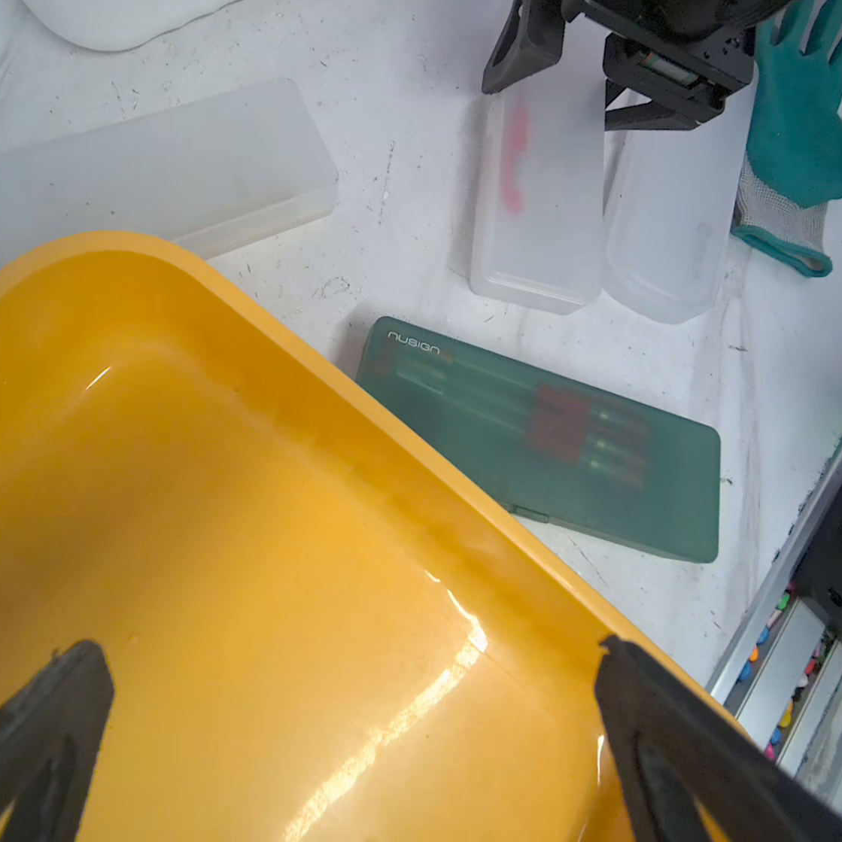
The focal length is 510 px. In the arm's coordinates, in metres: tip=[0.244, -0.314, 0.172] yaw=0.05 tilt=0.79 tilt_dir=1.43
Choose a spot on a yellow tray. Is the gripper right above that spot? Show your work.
Yellow tray: at (106, 467)
Where the gripper would land: (306, 601)
Gap right in the picture ≈ -0.092 m
Gap up in the picture ≈ 0.056 m
Picture right, in the arm's axes = (cos(yaw), sin(yaw)) = (cos(0.05), sin(0.05)) = (0.999, 0.050)
Picture up, in the arm's axes = (-sin(yaw), cos(yaw)) = (-0.050, 0.999)
Move = gap right × picture right + gap up × picture up = -0.092 × (0.999, 0.050) + 0.056 × (-0.050, 0.999) = (-0.095, 0.051) m
New position = tip + move = (0.244, -0.314) + (-0.095, 0.051) = (0.149, -0.263) m
Length of the move = √((-0.095)² + 0.051²) = 0.108 m
Lined up (within 0.02 m)? 0.108 ≥ 0.02, so no
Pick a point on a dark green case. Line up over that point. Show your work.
Dark green case: at (588, 460)
Where the gripper would land: (306, 601)
Gap right in the picture ≈ 0.141 m
Gap up in the picture ≈ 0.061 m
Picture right, in the arm's axes = (cos(yaw), sin(yaw)) = (cos(0.05), sin(0.05)) = (0.999, 0.050)
Picture up, in the arm's axes = (-sin(yaw), cos(yaw)) = (-0.050, 0.999)
Move = gap right × picture right + gap up × picture up = 0.141 × (0.999, 0.050) + 0.061 × (-0.050, 0.999) = (0.138, 0.068) m
New position = tip + move = (0.244, -0.314) + (0.138, 0.068) = (0.382, -0.246) m
Length of the move = √(0.138² + 0.068²) = 0.154 m
Lined up already (within 0.02 m)? 0.154 ≥ 0.02, so no
